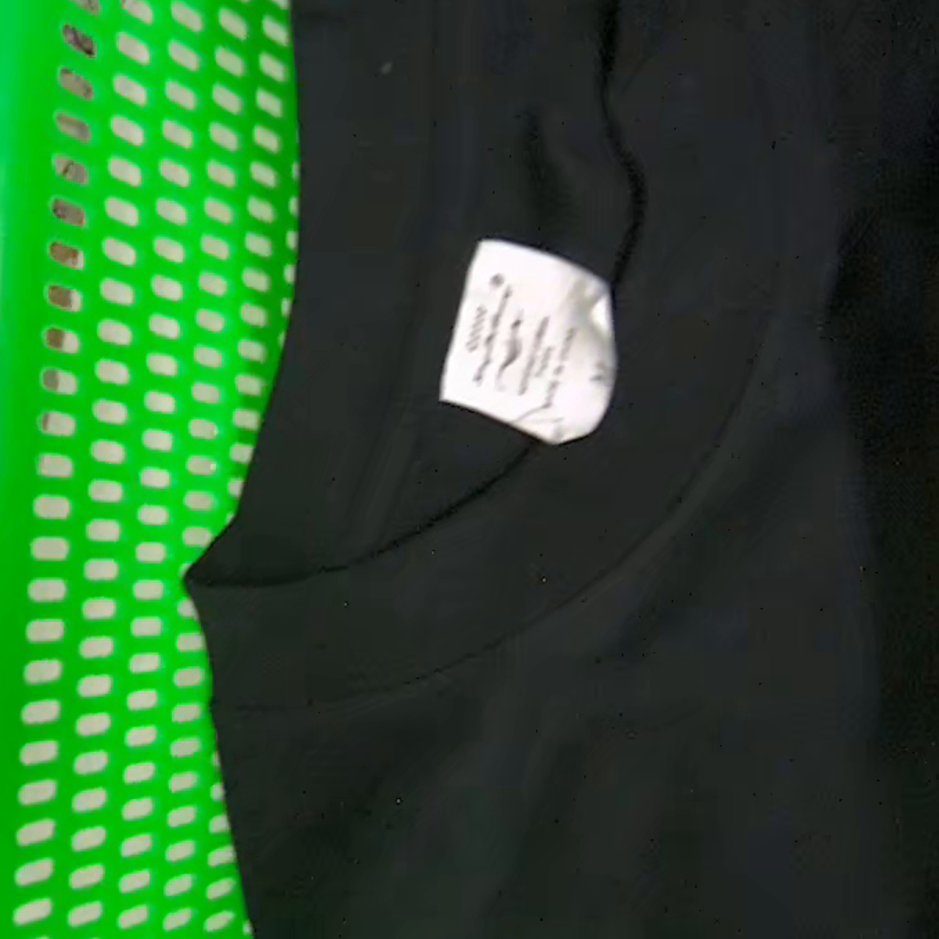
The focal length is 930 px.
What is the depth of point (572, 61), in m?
0.165
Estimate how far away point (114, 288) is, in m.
0.167
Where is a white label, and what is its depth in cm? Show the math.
Position in the image: (529, 369)
Endpoints: (456, 324), (615, 365)
Size in the image = sqrt((615 - 456)^2 + (365 - 324)^2) = 164 px
Real size ≈ 3.1 cm
Depth = focal length * real size / size in the image = 930 * 3.1 / 164 = 17.6 cm
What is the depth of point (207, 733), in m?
0.194
